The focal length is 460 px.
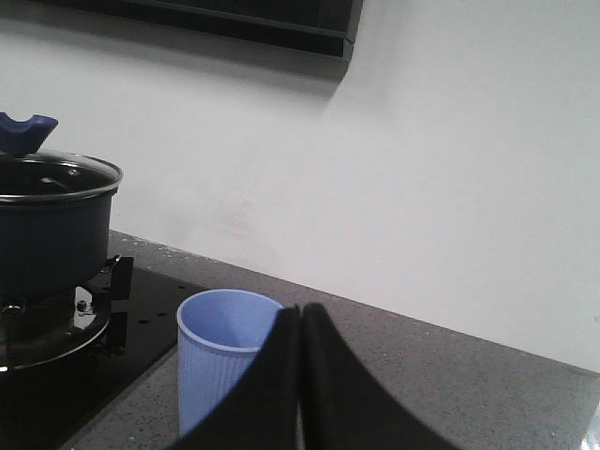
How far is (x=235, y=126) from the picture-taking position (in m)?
0.604

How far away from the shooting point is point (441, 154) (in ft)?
1.792

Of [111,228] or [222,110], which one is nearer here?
[222,110]

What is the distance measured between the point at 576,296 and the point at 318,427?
583 millimetres

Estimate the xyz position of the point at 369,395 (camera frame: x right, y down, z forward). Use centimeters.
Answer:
(1.1, 2.9, 7.4)

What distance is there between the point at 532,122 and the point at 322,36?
25.2cm

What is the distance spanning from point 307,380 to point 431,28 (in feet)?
1.682

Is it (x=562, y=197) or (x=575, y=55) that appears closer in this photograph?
(x=575, y=55)

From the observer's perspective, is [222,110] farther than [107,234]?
Yes

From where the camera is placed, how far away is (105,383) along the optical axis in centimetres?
38.3

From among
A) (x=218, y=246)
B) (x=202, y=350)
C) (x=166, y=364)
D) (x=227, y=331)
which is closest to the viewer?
(x=202, y=350)

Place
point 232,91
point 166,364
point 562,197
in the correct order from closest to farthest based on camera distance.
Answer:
point 166,364 → point 562,197 → point 232,91

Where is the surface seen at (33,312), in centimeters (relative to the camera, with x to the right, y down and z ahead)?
(-22.6, 8.1, 38.7)

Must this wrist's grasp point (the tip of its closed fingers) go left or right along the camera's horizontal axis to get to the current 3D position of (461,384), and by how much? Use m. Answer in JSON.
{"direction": "right", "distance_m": 0.165}

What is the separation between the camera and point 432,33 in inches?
20.39

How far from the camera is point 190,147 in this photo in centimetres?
62.9

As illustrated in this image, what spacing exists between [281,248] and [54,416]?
0.343 m

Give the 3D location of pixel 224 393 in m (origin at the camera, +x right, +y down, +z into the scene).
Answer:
(-0.051, 0.114, 0.296)

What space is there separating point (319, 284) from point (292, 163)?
17.0cm

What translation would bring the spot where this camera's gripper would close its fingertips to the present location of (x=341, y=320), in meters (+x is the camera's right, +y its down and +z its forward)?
(0.046, 0.097, 0.445)

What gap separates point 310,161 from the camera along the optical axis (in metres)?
0.589

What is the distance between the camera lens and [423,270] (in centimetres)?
58.7

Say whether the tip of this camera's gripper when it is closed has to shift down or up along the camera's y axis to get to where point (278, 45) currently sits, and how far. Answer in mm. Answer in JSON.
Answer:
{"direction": "up", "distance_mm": 219}

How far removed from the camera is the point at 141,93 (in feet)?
2.067

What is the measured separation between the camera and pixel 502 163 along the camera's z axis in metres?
0.532

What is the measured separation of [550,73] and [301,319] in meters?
0.507

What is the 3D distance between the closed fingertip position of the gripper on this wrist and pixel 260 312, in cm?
23.7
